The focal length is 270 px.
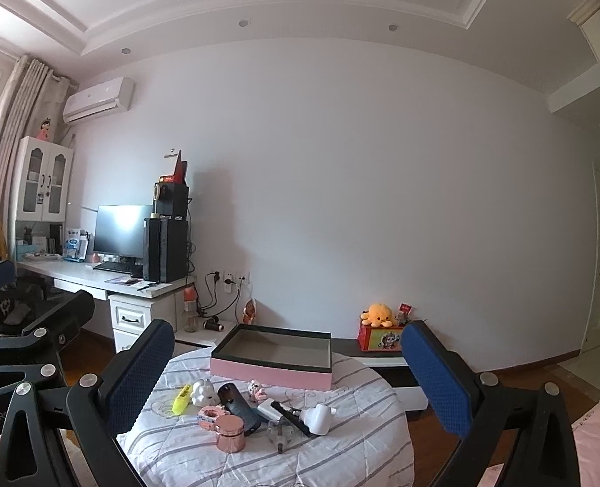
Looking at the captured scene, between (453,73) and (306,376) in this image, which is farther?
(453,73)

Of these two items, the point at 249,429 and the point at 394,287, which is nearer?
the point at 249,429

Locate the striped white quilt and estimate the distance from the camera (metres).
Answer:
(336, 463), 0.307 metres

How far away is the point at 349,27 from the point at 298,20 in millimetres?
366

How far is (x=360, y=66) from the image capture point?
165.1cm

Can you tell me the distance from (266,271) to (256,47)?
1.698 metres

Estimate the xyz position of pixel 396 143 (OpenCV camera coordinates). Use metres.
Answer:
(0.648, -0.661, 1.650)

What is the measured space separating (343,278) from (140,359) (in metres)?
1.633

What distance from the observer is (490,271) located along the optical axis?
5.307 ft

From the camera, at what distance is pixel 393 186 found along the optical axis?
165.3 centimetres

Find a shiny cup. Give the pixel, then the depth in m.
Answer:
(230, 427), 0.331 m

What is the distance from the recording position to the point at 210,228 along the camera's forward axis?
170.2 centimetres

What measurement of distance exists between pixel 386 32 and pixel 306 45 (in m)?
0.623

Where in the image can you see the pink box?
[272, 362]

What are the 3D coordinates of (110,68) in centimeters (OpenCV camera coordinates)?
(-179.2, -170.7, 173.2)

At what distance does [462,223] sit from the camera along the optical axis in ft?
5.349

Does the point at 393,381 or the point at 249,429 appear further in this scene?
the point at 393,381

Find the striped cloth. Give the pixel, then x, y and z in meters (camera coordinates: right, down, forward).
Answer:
(274, 472), at (-0.031, 0.325, 0.283)

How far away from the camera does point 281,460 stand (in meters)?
0.312

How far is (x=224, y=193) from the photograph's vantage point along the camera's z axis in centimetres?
169.9

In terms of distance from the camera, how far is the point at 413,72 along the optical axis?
1.630 meters
